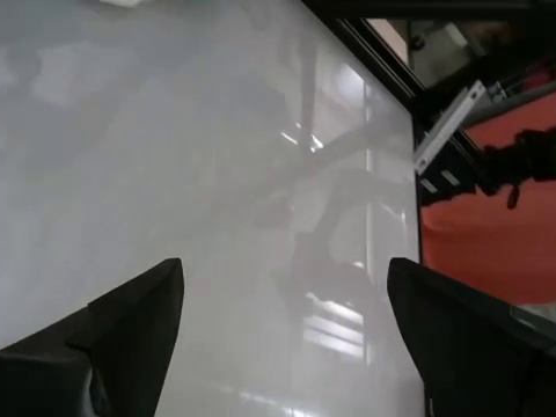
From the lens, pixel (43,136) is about 22.2 cm away.
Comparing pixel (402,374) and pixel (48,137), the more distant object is pixel (402,374).
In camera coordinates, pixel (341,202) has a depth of 42.1 cm.
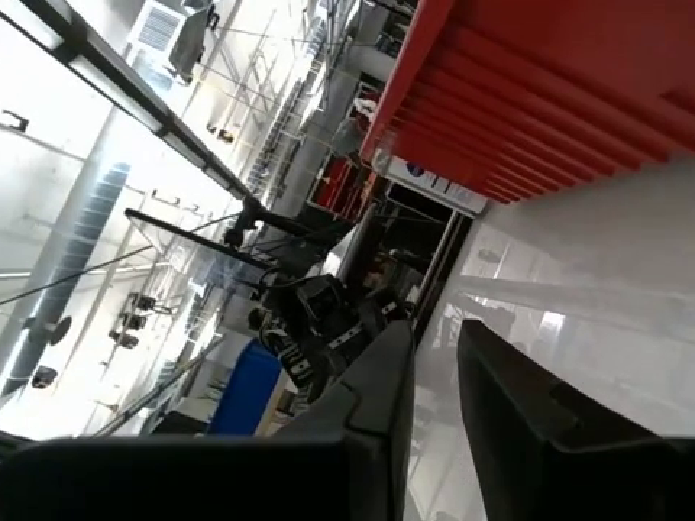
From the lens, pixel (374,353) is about 8.5 cm away.
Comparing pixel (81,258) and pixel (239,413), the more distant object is pixel (81,258).
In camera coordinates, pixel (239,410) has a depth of 209.3 cm.
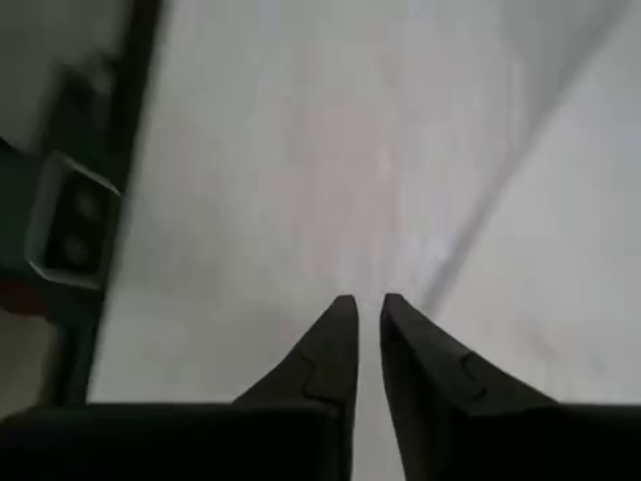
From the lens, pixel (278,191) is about 20.5 cm away.
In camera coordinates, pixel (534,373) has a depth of 18.9 cm.
